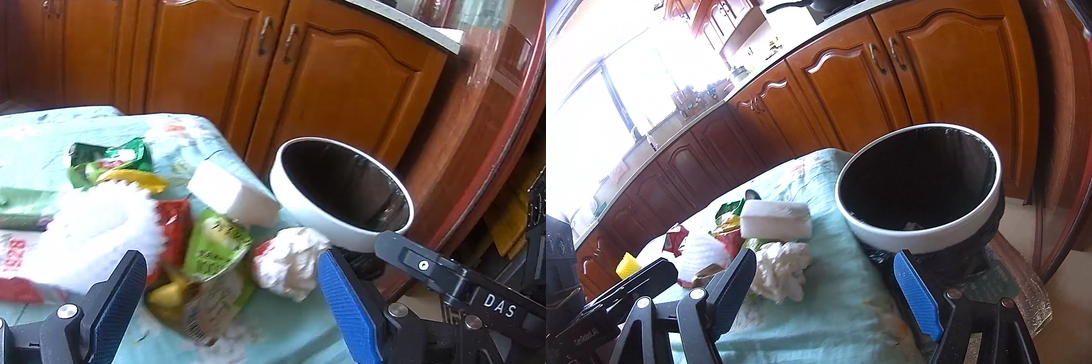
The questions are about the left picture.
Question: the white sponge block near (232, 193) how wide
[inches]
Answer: 1.2 inches.

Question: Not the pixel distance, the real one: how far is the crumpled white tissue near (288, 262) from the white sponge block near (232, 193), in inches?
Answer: 2.5 inches.

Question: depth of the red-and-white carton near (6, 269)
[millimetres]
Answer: 144 millimetres.

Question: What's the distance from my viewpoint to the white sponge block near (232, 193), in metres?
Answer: 0.203 metres.

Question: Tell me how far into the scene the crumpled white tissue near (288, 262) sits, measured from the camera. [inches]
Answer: 7.4 inches.

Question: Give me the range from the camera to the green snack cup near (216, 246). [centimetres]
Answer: 20.3 centimetres.

